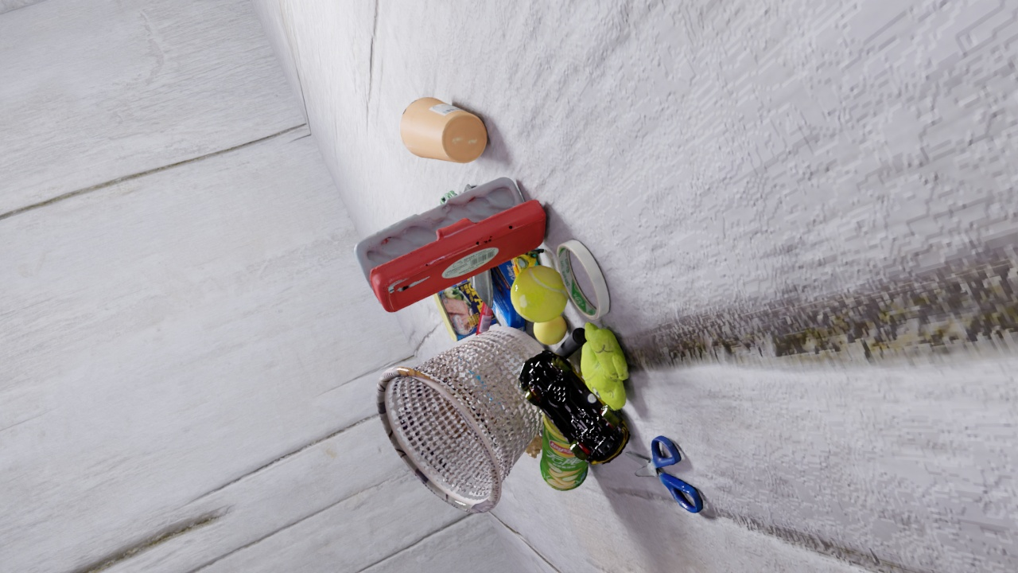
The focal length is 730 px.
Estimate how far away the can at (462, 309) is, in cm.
121.6
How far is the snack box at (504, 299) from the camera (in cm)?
104.4
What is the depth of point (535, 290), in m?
0.79
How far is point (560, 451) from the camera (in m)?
0.95
